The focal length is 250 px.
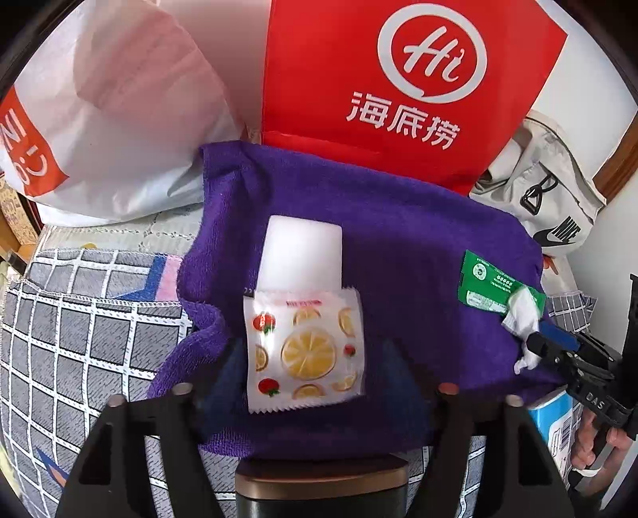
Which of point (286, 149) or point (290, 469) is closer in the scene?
point (290, 469)

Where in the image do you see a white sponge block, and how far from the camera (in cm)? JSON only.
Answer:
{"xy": [303, 255], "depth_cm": 14.7}

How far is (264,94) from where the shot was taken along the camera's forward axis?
0.473 feet

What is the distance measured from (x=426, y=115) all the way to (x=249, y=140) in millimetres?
150

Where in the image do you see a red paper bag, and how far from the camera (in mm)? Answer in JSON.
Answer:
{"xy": [411, 84], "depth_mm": 125}

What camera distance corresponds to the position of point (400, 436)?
109mm

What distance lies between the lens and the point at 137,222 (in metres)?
0.17

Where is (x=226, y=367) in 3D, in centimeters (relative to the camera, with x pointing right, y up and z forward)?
(-3.5, -3.5, 8.7)

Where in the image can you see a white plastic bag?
(104, 120)

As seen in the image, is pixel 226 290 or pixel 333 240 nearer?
pixel 226 290

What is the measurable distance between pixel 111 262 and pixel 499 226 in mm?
393

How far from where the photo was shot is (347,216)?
0.21 meters

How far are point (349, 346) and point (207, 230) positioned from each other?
11.1 centimetres

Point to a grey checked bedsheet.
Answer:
(80, 327)

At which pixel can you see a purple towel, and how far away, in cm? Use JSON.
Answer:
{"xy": [399, 247], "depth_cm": 20.5}

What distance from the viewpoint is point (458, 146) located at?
6.64 inches

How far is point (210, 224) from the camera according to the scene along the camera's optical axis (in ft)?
0.48

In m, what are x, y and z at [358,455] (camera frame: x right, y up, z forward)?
(0.021, -0.089, 0.097)

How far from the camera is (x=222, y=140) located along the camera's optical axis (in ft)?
0.54

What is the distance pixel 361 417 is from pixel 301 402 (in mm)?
48

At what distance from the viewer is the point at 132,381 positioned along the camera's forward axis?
119 millimetres

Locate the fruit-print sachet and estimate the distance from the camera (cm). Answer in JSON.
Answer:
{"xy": [305, 349], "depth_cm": 11.8}
